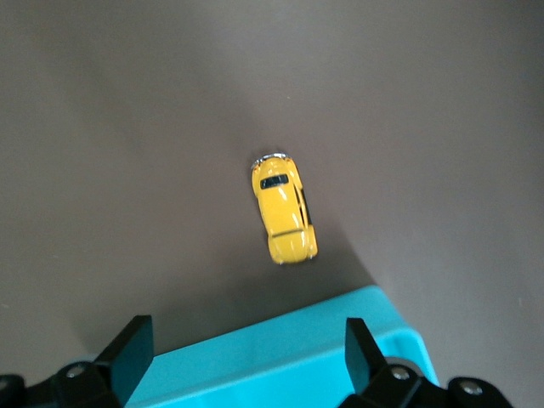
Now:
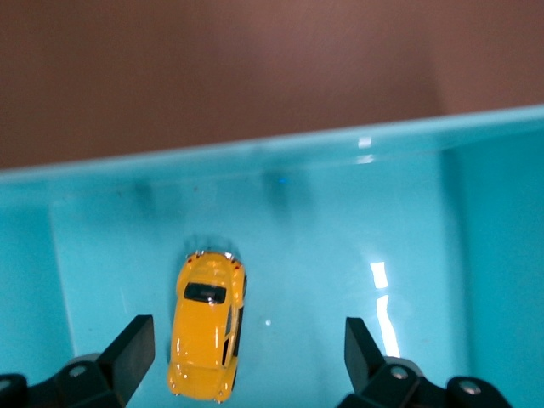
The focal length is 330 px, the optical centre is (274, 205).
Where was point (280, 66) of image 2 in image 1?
[252, 262]
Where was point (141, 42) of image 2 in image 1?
[163, 268]
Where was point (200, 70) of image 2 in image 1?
[204, 276]
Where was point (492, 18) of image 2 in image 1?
[378, 201]
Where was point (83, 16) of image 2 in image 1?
[124, 261]
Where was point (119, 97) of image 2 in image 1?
[160, 302]
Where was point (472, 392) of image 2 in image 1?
on the gripper
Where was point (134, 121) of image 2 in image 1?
[174, 314]
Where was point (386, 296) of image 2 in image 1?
hidden
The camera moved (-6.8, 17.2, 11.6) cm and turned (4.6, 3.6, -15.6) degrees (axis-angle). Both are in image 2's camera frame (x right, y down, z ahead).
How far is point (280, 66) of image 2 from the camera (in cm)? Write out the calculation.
Match in image 1: (252, 262)
Lens distortion: small
Corrected for the turn = (252, 262) rotated by (-4.6, -3.6, 15.6) degrees = (212, 279)
Parallax in y = 279 - 66 = 213 px
Pixels from centre = 279 - 205 = 74 px
Depth = (focal length * move down - pixels from centre * move ahead) / parallax = (330 * 17.2 - 74 * 11.6) / 213 = (5676 - 858.4) / 213 = 4817.6 / 213 = 22.6 cm
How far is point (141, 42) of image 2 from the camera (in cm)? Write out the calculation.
Match in image 1: (163, 268)
Lens distortion: small
Corrected for the turn = (163, 268) rotated by (-4.6, -3.6, 15.6) degrees = (121, 261)
Parallax in y = 261 - 42 = 219 px
Pixels from centre = 261 - 205 = 56 px
Depth = (focal length * move down - pixels from centre * move ahead) / parallax = (330 * 17.2 - 56 * 11.6) / 219 = (5676 - 649.6) / 219 = 5026.4 / 219 = 23.0 cm
